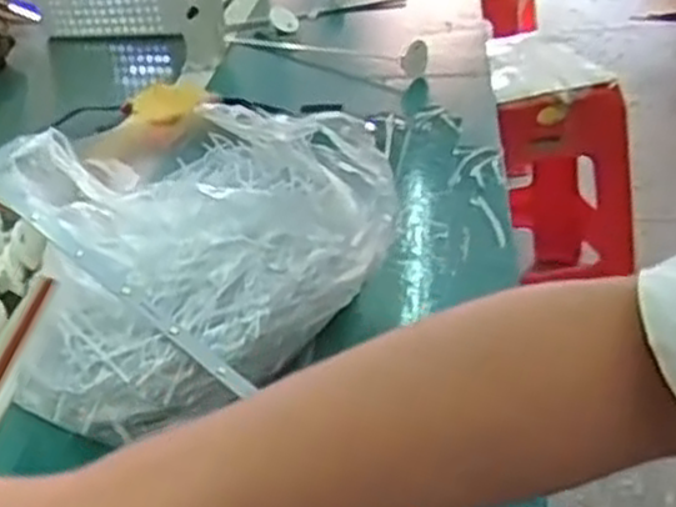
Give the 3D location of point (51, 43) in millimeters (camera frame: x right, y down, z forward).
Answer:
(-408, -300, 1288)

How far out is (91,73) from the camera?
1283mm

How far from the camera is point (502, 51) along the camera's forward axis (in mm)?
1783

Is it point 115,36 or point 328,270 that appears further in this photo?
point 115,36

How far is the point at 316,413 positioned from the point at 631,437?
13.1cm

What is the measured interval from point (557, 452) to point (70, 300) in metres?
0.277

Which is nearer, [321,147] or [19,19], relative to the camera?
[321,147]

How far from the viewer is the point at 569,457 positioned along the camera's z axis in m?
0.351

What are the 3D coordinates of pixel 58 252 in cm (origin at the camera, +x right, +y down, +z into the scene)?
(-15.1, 0.0, 48.8)

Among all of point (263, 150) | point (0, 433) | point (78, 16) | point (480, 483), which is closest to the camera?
point (480, 483)

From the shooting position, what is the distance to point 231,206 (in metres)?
0.528

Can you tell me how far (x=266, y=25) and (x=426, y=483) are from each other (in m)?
0.943

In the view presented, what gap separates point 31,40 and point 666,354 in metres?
1.153

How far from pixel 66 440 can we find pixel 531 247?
1.727 m

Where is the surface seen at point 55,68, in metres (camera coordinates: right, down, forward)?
(-0.407, -0.267, 1.301)

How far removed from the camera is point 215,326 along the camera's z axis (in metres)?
0.497

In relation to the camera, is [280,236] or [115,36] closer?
[280,236]

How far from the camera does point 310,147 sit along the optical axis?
62.6cm

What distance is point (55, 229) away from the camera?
49.7 cm

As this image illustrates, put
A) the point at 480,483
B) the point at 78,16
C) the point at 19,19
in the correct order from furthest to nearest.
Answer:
the point at 19,19, the point at 78,16, the point at 480,483

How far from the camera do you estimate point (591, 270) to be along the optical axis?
1.993 metres

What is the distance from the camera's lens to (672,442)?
1.214ft

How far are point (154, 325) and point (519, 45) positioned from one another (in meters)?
1.453
